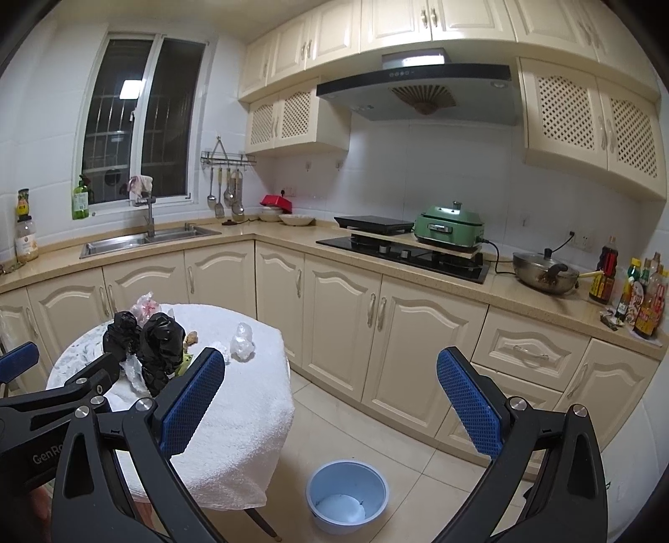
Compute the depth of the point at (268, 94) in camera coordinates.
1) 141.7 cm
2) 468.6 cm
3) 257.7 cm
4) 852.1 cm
1) 141.7 cm
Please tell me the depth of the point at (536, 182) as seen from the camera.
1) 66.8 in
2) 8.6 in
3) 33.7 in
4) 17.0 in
3) 33.7 in
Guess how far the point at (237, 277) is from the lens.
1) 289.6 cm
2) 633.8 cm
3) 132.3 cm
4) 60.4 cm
3) 132.3 cm
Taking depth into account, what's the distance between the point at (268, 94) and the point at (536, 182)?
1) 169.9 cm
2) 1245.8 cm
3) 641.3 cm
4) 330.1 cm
1) 169.9 cm
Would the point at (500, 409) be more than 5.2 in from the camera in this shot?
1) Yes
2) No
2) No
